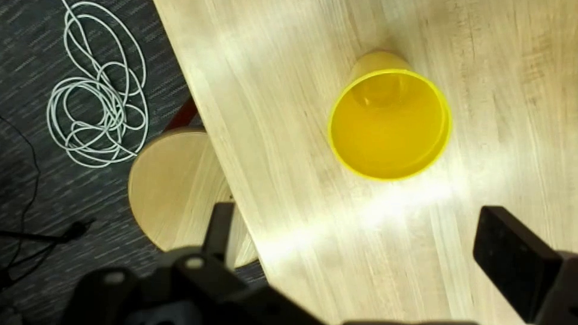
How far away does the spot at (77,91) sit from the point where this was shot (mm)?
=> 1573 mm
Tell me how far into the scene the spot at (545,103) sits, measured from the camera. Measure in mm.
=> 419 mm
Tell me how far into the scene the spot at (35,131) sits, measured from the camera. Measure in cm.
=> 167.0 cm
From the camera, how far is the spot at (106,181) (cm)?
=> 172.0 cm
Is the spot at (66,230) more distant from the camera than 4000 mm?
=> Nope
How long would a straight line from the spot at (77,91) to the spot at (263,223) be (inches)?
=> 52.1 in
